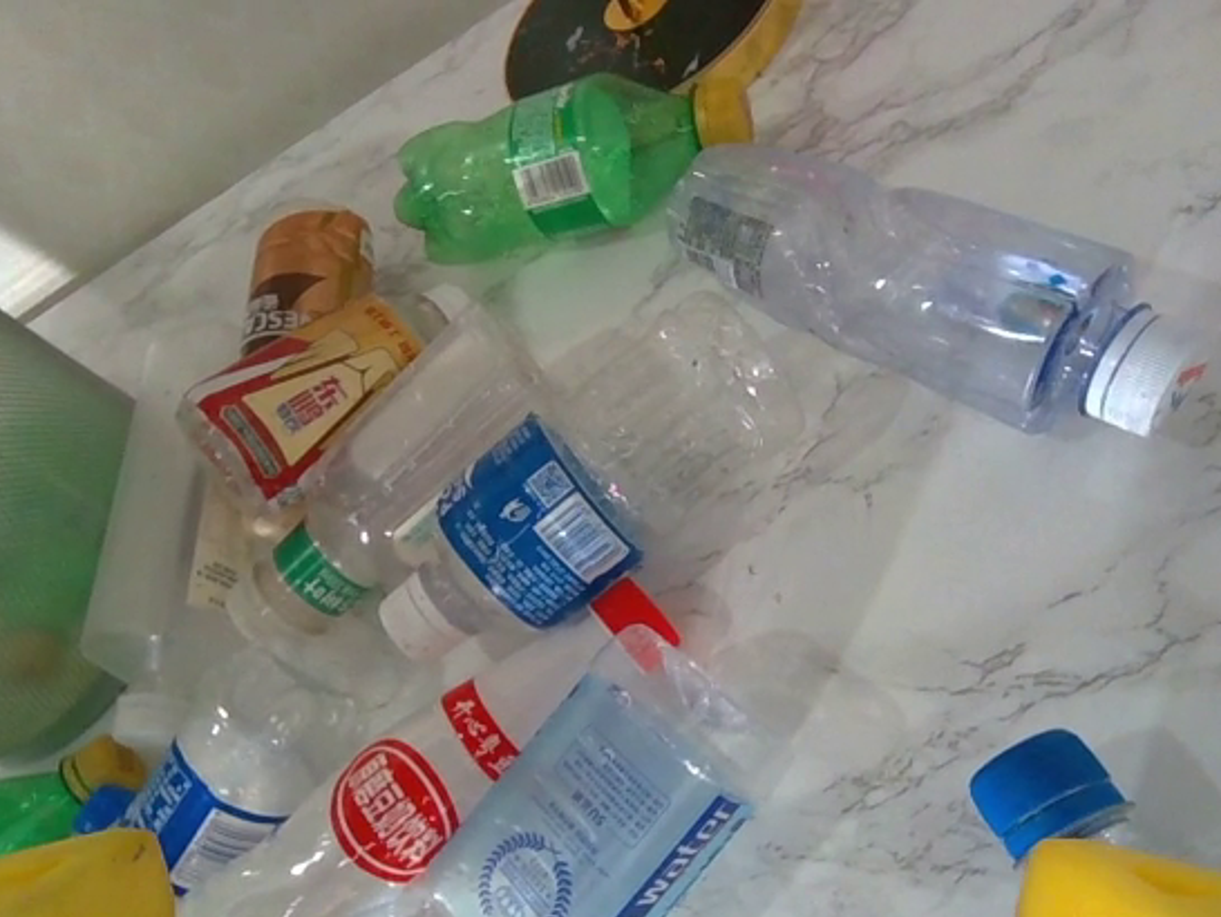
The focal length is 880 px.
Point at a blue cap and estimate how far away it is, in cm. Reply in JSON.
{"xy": [1045, 788], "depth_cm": 20.6}
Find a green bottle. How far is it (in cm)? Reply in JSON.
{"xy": [593, 150], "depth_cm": 35.6}
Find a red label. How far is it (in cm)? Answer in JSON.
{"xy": [394, 810], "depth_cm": 27.3}
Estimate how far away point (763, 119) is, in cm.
38.6
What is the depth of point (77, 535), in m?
0.396
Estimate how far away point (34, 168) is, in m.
0.586
